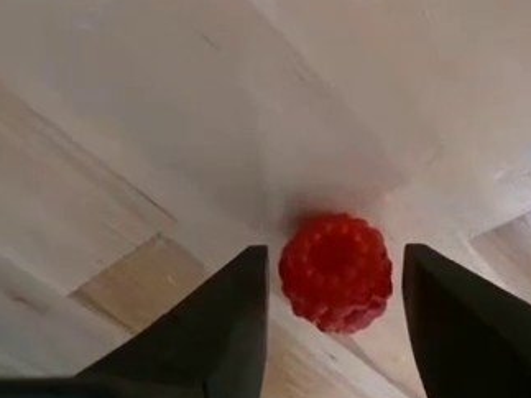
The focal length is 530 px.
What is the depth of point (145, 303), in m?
0.135
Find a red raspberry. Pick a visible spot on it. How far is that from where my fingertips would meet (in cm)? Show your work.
Where the fingertips would meet: pixel (343, 266), depth ≈ 10.9 cm
Red raspberry: pixel (336, 270), depth ≈ 10.7 cm
Ahead = object depth - fingertip depth = 10.7 - 10.9 = -0.2 cm
Right of the fingertips ≈ -0.2 cm
Down from the fingertips ≈ 0.1 cm
Distance = sqrt(ahead^2 + right^2 + down^2) = sqrt((-0.2)^2 + (-0.2)^2 + 0.1^2) = 0.3 cm
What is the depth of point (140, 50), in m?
0.092
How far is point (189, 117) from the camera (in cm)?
10.0
